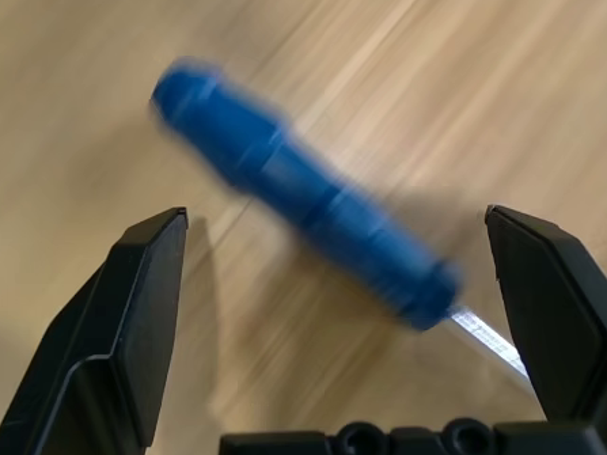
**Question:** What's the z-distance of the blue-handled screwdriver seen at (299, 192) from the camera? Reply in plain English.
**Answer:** Relative to the camera, the blue-handled screwdriver seen at (299, 192) sits at a depth of 13.2 cm.

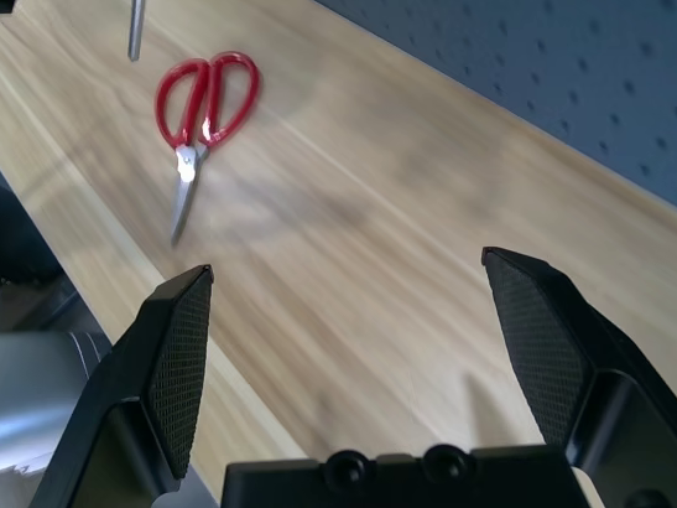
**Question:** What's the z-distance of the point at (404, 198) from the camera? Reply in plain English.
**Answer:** Relative to the camera, the point at (404, 198) sits at a depth of 31.3 cm.

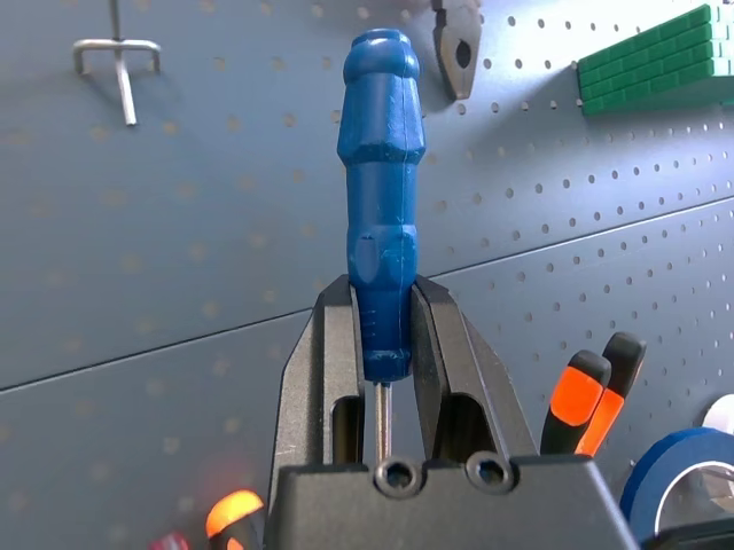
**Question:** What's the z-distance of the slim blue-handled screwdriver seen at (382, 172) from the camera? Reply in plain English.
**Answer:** Relative to the camera, the slim blue-handled screwdriver seen at (382, 172) sits at a depth of 11.8 cm.

